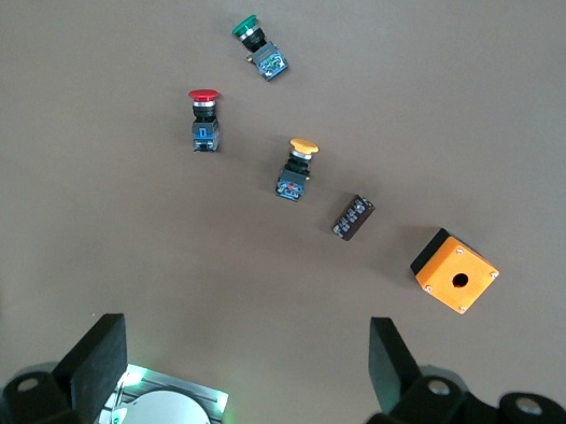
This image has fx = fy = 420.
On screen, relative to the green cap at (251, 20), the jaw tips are lower.
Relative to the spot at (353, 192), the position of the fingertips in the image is lower.
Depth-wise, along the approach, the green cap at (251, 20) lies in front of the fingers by 15in.
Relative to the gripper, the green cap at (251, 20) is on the left.
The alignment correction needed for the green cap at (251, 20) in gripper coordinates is 1in to the left and 8in up.
